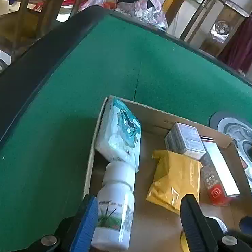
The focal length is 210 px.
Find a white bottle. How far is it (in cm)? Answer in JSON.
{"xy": [114, 207], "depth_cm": 15.9}
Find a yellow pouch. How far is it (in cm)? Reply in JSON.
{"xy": [176, 179], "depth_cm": 20.8}
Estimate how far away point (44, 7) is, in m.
0.647
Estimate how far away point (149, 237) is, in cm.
18.7
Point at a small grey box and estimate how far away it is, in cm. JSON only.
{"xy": [184, 138], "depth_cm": 24.4}
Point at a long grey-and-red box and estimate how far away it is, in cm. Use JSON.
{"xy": [218, 173], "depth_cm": 24.2}
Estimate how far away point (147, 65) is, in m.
0.394
